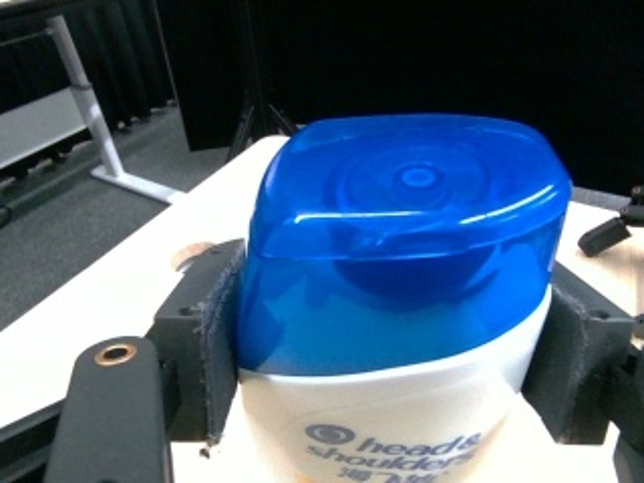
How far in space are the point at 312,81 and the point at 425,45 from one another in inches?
14.45

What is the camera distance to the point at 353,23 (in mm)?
1091

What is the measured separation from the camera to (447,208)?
0.062 meters

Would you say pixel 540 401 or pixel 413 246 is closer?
pixel 413 246

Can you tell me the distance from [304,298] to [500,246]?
30mm

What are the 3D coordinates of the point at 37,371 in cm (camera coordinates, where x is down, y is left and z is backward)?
(9.8, 21.5, -33.3)

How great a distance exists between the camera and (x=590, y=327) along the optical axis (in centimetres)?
7.0

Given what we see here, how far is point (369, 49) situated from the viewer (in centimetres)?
110.2

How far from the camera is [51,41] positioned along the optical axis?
158.5cm

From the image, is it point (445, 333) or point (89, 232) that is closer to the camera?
point (445, 333)

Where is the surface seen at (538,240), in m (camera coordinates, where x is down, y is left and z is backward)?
(0.000, -0.033, -0.065)

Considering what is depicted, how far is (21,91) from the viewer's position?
1.567m

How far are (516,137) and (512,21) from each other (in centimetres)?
97.8

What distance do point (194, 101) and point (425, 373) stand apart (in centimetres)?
171.3

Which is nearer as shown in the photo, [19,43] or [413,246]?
[413,246]

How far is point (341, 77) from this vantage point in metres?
1.201

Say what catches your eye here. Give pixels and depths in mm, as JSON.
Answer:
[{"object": "blue cap", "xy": [403, 242], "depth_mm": 61}]

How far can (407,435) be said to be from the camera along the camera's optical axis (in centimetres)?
7.5
